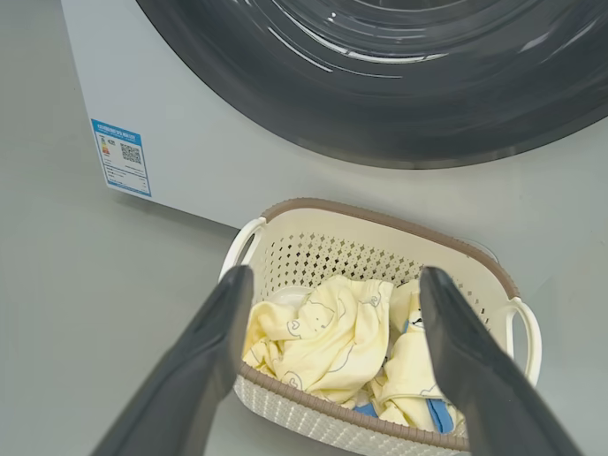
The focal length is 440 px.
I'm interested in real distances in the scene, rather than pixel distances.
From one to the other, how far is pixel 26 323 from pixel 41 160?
28.8 cm

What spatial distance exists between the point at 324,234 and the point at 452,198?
15.3cm

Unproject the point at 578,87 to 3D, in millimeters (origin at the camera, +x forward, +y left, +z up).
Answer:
(301, -202, 103)

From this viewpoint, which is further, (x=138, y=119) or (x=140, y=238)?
(x=140, y=238)

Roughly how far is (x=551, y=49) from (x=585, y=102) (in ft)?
0.157

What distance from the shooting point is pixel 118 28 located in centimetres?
43.1

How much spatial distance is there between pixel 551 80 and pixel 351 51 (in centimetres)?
16.3

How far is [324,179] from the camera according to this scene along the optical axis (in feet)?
1.615

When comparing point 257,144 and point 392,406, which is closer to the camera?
point 392,406

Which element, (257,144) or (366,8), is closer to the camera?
(366,8)

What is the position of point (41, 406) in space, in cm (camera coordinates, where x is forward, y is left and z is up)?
(45.1, 26.3, -17.9)

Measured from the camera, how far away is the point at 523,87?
0.318m

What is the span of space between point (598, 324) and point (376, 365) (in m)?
0.396

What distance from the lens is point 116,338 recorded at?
50.7 centimetres

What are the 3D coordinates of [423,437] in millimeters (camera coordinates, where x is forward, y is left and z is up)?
(330, -92, -161)

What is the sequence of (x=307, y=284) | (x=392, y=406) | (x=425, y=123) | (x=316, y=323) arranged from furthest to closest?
1. (x=307, y=284)
2. (x=316, y=323)
3. (x=392, y=406)
4. (x=425, y=123)

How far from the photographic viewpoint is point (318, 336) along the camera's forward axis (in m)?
0.468

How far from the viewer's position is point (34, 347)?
0.488 meters

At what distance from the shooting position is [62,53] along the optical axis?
88.6cm

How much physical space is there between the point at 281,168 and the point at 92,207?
0.305 meters

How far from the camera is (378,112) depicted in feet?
1.219

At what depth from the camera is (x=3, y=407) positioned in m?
0.445

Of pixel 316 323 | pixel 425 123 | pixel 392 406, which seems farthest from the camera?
pixel 316 323
